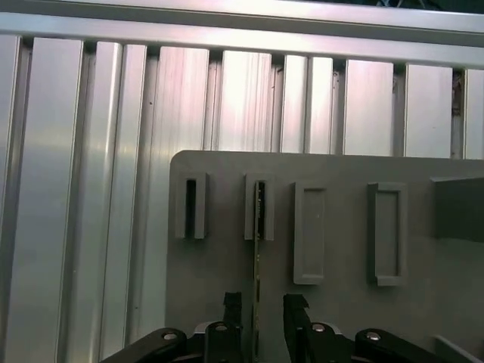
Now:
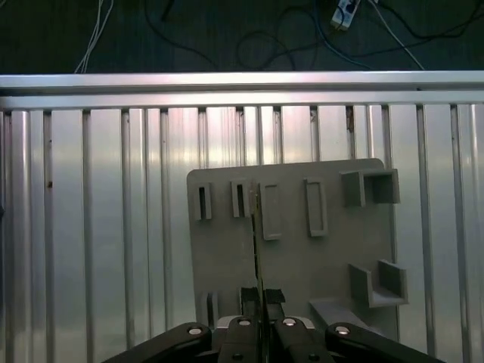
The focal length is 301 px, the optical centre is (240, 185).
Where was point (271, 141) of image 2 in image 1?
[324, 117]
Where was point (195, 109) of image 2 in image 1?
[205, 52]
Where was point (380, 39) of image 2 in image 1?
hidden
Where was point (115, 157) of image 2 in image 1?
[66, 121]
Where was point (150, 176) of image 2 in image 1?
[120, 156]
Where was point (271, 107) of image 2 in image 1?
[329, 60]
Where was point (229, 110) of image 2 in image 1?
[261, 58]
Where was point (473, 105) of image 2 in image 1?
out of view
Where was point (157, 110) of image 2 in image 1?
[143, 47]
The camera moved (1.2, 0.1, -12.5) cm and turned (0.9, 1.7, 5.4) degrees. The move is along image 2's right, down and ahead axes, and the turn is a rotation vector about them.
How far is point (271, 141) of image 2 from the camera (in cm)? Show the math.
Same point in image 1: (324, 117)
Lens distortion: small
Corrected for the turn = (324, 117) rotated by (-0.9, -1.7, -5.4) degrees = (308, 115)
Parallax in x = 308 - 271 = 37 px
Pixels from centre = 308 - 240 = 68 px
Depth = (focal length * move right - pixels from centre * move ahead) / parallax = (301 * 1.2 - 68 * (-12.5)) / 37 = (361.2 - (-850)) / 37 = 1211.2 / 37 = 32.7 cm
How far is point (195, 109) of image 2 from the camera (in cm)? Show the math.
Same point in image 1: (205, 52)
Lens distortion: small
Corrected for the turn = (205, 52) rotated by (-0.9, -1.7, -5.4) degrees = (184, 61)
Parallax in y = 61 - 109 = -48 px
Pixels from centre = 61 - 185 = -124 px
Depth = (focal length * move down - pixels from centre * move ahead) / parallax = (301 * 0.1 - (-124) * (-12.5)) / (-48) = (30.1 - 1550) / (-48) = -1519.9 / (-48) = 31.7 cm
